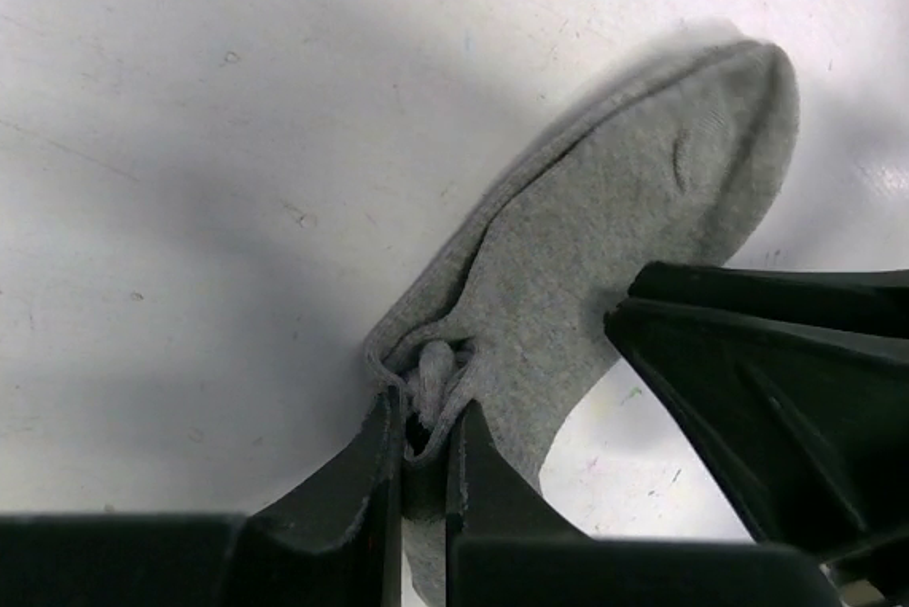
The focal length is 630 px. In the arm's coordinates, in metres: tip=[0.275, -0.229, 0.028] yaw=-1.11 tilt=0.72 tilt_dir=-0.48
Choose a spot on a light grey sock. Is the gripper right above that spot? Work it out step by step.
Light grey sock: at (671, 169)
Where the gripper would land: (400, 379)
Gap right in the picture ≈ 0.087 m
Gap up in the picture ≈ 0.045 m
Picture right, in the arm's axes = (cos(yaw), sin(yaw)) = (cos(-1.11), sin(-1.11)) = (0.445, -0.896)
Picture up, in the arm's axes = (-sin(yaw), cos(yaw)) = (0.896, 0.445)
Move = gap right × picture right + gap up × picture up = 0.087 × (0.445, -0.896) + 0.045 × (0.896, 0.445) = (0.079, -0.058) m
Target = tip + move = (0.275, -0.229) + (0.079, -0.058) = (0.354, -0.287) m
Length of the move = √(0.079² + (-0.058)²) = 0.098 m
Lined up (within 0.02 m)? 0.098 ≥ 0.02, so no
